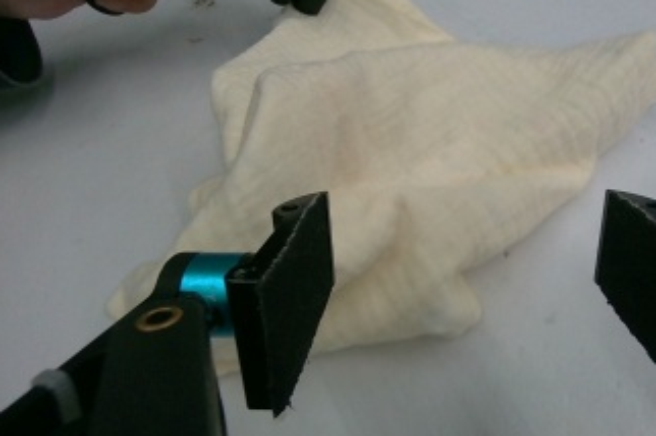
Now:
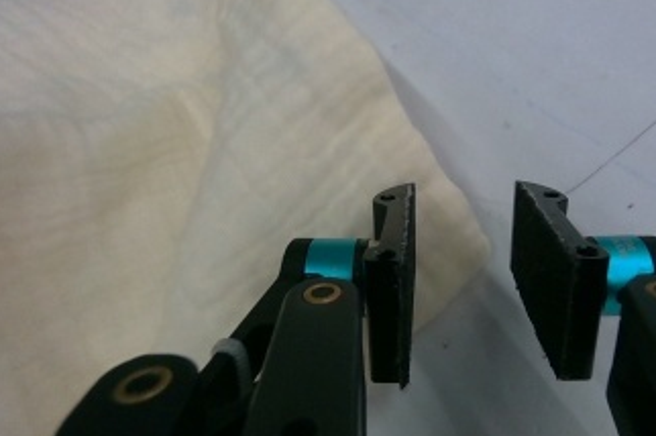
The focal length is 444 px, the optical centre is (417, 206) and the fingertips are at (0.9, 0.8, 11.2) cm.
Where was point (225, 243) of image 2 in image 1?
[427, 140]
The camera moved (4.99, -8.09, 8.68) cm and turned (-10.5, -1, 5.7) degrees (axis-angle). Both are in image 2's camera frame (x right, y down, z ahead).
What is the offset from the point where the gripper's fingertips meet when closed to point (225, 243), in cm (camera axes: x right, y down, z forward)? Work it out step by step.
In image 1: (427, 140)
Lens distortion: small
Corrected for the turn = (427, 140) rotated by (10.5, 1, -5.7) degrees = (424, 52)
Disparity in x = 424 - 225 = 199 px
Pixels from centre = 424 - 417 = 7 px
Depth = (focal length * move right - pixels from centre * move ahead) / disparity = (444 * 4.99 - 7 * 8.68) / 199 = (2215.56 - 60.76) / 199 = 2154.8 / 199 = 10.8 cm
Right of the camera = (x - centre x) * depth / focal length = (225 - 417) * 10.8 / 444 = -4.7 cm
Down from the camera = (y - centre y) * depth / focal length = (243 - 206) * 10.8 / 444 = 0.9 cm
Offset = (right, down, depth) - fingertips = (-4.7, 0.9, 10.8) - (0.9, 0.8, 11.2) = (-5.6, 0.1, -0.4) cm
If I closed now, would that point be between the fingertips? no
